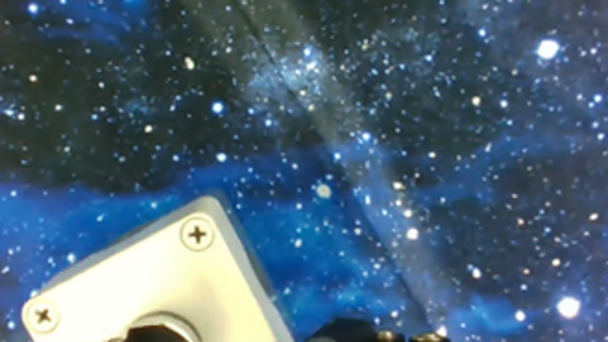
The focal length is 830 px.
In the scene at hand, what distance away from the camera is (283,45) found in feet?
1.18

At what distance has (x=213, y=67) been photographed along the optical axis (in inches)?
14.20

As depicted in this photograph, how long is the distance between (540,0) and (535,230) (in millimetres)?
100

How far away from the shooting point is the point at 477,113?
1.207ft

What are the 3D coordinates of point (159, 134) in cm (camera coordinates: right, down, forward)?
(-6.3, -1.6, 36.3)

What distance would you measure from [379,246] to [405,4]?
0.349ft

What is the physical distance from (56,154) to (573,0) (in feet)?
0.77

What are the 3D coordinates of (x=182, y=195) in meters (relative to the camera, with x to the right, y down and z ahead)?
(-0.054, 0.011, 0.366)

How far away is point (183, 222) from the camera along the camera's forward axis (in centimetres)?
28.7

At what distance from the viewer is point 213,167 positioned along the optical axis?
0.36 m

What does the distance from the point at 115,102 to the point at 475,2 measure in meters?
0.16

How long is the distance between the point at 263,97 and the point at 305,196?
48mm

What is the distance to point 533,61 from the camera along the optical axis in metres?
0.37

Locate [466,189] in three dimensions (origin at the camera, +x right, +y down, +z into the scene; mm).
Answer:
(71, 8, 371)

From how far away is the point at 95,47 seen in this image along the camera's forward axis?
0.36 meters

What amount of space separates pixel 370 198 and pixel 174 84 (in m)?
0.10

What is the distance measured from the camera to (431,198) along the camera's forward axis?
14.59 inches

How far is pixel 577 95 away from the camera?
1.211 ft
